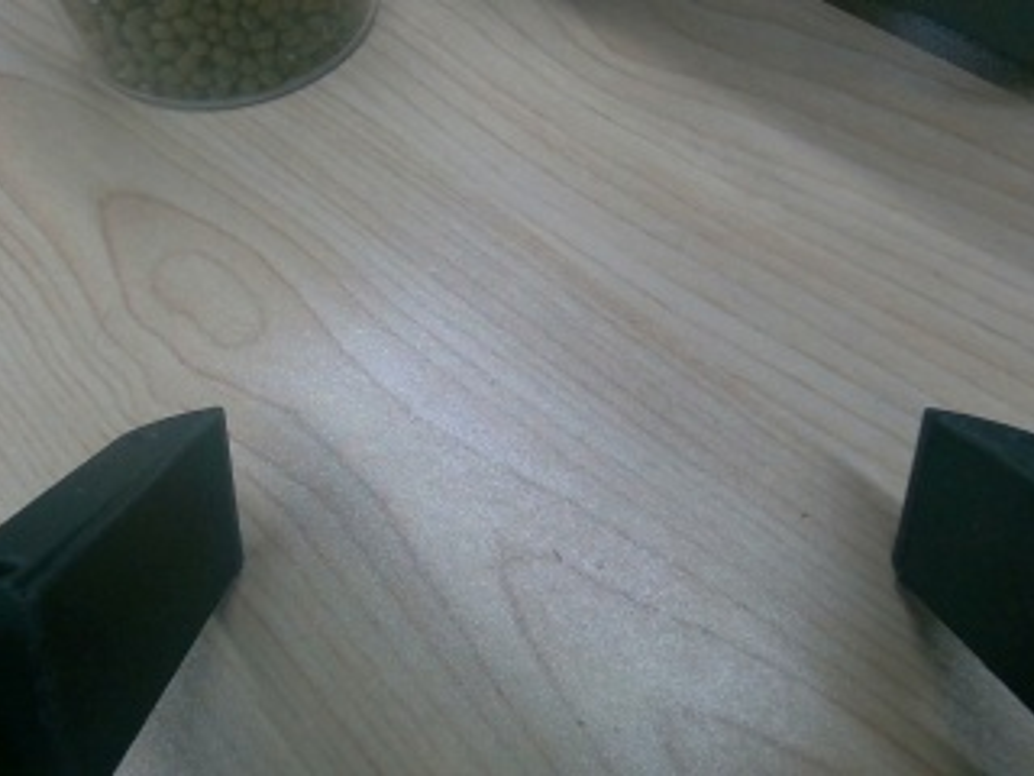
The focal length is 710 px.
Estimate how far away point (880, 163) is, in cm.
11.2
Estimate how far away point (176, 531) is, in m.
0.061
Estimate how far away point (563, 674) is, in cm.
7.7
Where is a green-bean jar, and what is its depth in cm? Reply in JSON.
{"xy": [189, 53], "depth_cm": 10.9}
